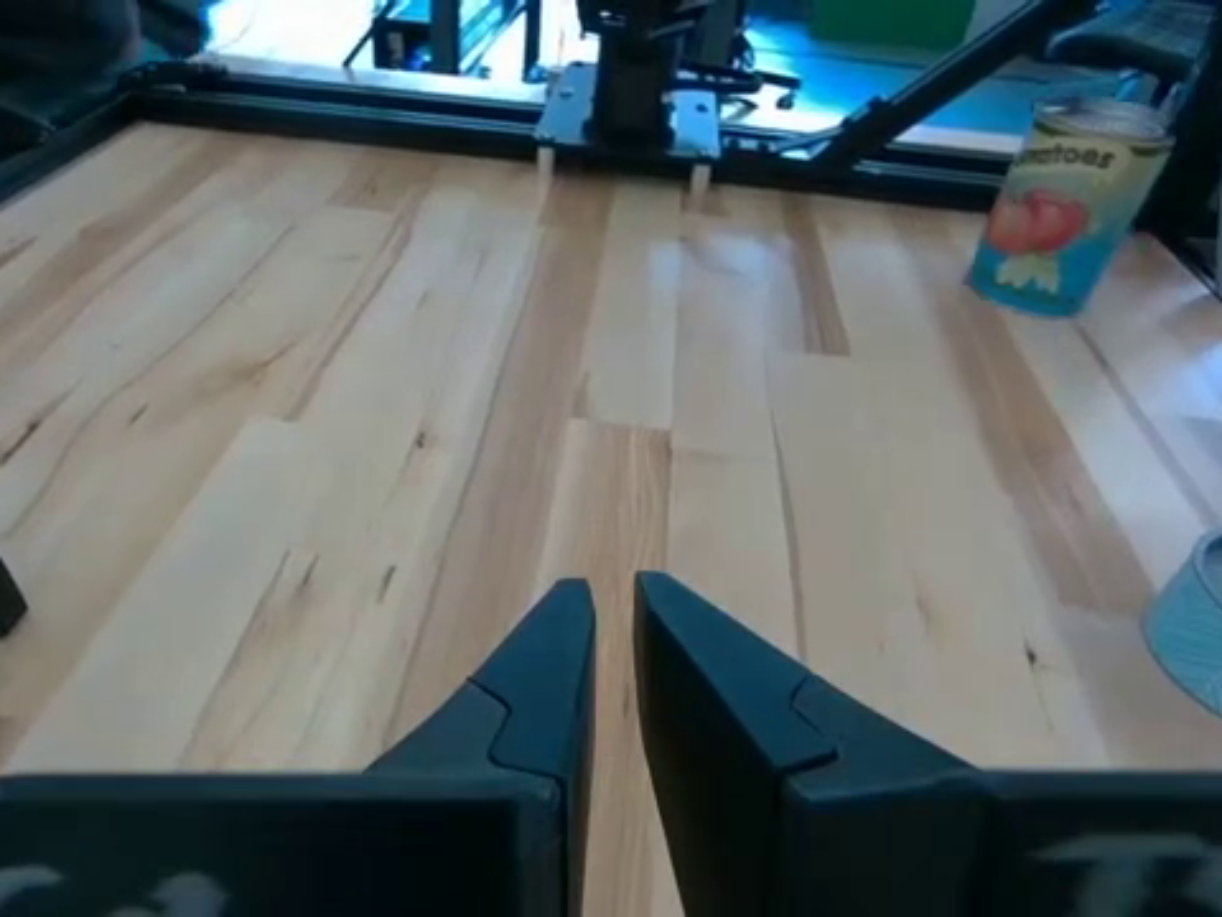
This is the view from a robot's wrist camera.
<question>Check whether the width of the taller tomato can is under 0.2 meters. (yes/no)</question>
<answer>yes</answer>
